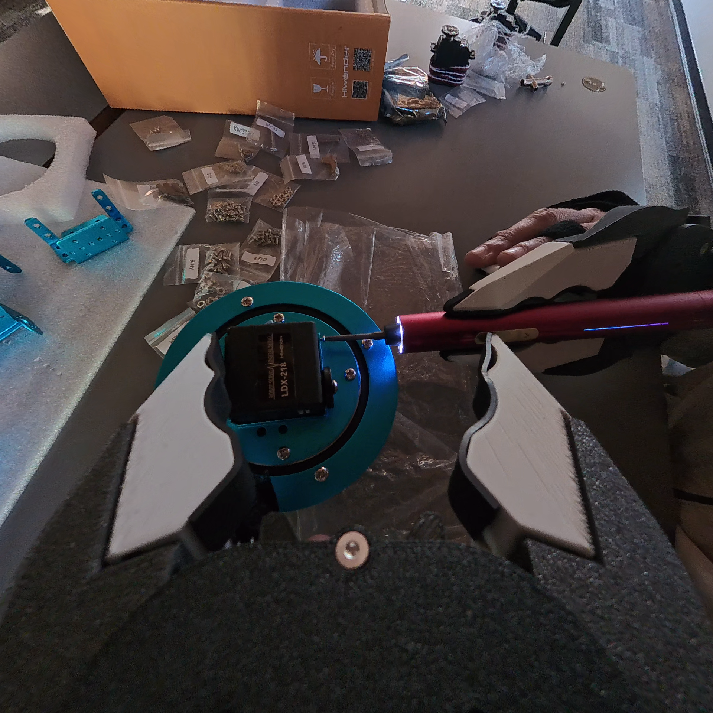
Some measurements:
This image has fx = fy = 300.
lens-to-teal disc near column 370, row 416 distance: 14.8 cm
the point at column 617, row 76 z-depth: 44.3 cm
camera range to the point at column 391, row 557: 5.1 cm
